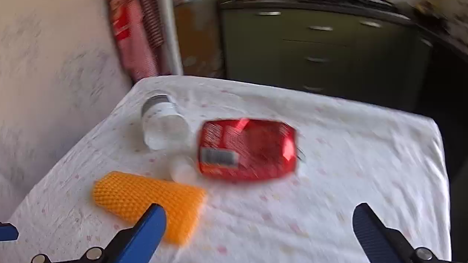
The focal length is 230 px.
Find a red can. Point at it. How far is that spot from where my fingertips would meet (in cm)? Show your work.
Where the fingertips would meet: at (260, 205), depth ≈ 12.9 cm
Red can: at (243, 148), depth ≈ 24.4 cm
Forward = object depth - fingertip depth = 24.4 - 12.9 = 11.5 cm
Right of the fingertips ≈ -1.7 cm
Down from the fingertips ≈ -3.0 cm
Distance = sqrt(forward^2 + right^2 + down^2) = sqrt(11.5^2 + (-1.7)^2 + (-3.0)^2) = 12.0 cm
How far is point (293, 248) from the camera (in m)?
0.200
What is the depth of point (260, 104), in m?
0.380
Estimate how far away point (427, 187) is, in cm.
23.6
